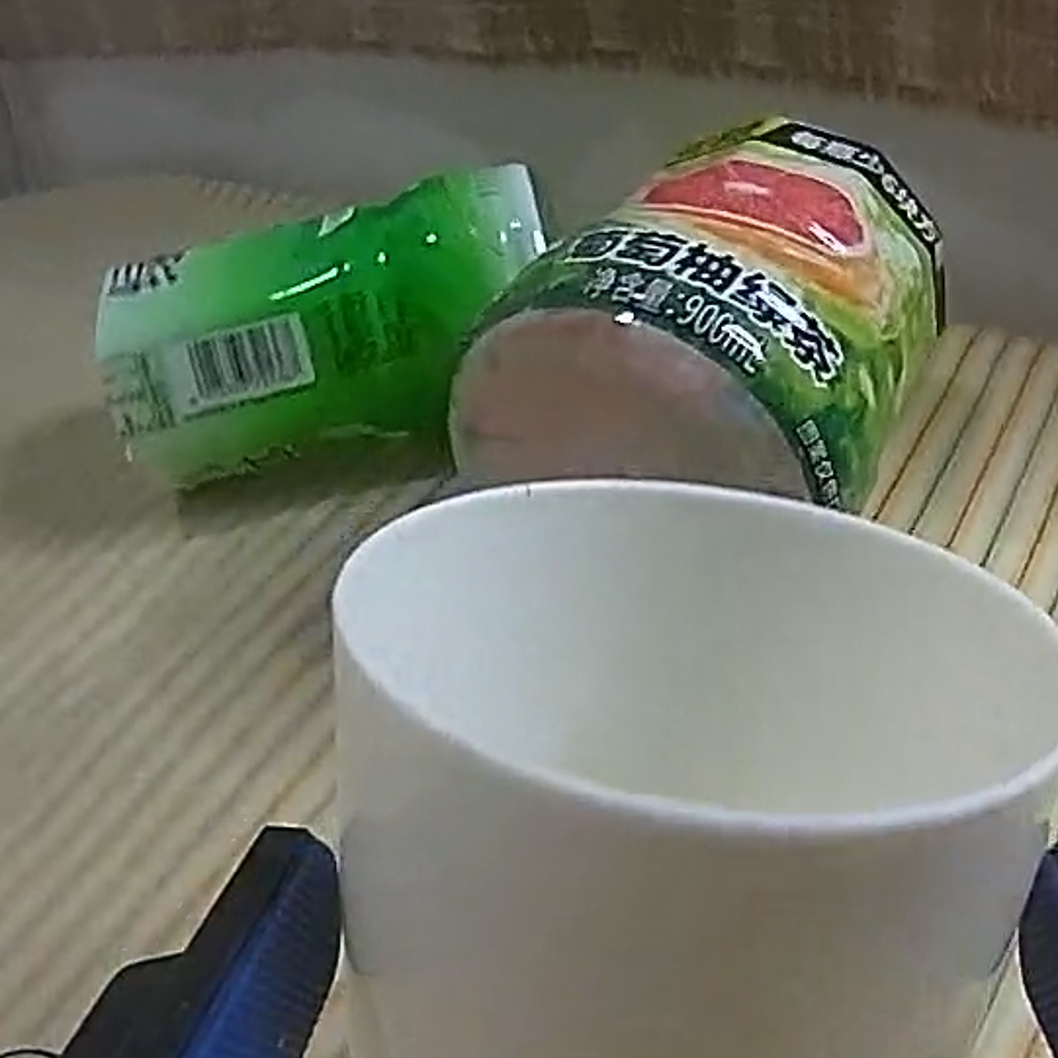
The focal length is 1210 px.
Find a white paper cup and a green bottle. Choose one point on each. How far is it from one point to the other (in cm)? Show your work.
White paper cup: pixel (697, 822), depth: about 8.4 cm
Green bottle: pixel (241, 354), depth: about 27.5 cm
Difference in the image plane: about 12.0 cm
Depth difference = 27.5 - 8.4 = 19.1 cm
Straight-line distance = sqrt(difference in the image plane^2 + depth difference^2) = sqrt(12.0^2 + 19.1^2) = 22.6 cm
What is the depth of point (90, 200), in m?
0.459
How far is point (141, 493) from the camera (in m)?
0.308
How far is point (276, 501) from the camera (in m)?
0.302
